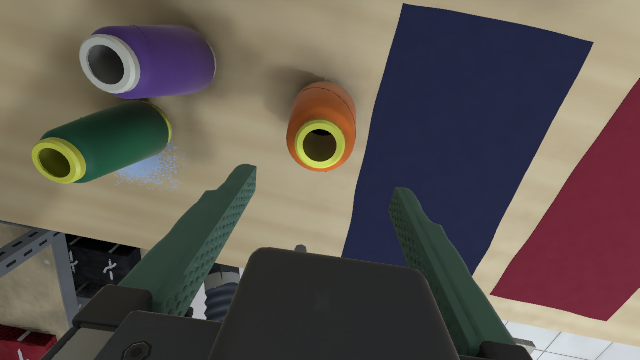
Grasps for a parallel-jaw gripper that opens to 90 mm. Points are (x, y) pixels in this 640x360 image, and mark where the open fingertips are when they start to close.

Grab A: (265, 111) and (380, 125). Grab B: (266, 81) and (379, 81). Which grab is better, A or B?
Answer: A

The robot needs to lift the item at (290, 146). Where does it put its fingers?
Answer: [[277, 122], [366, 134]]

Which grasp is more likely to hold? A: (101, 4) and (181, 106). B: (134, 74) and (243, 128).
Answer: A

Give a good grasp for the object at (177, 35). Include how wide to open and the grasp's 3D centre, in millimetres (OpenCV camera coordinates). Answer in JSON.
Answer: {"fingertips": [[131, 9], [158, 109]], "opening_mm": 68, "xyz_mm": [-128, -87, 209]}

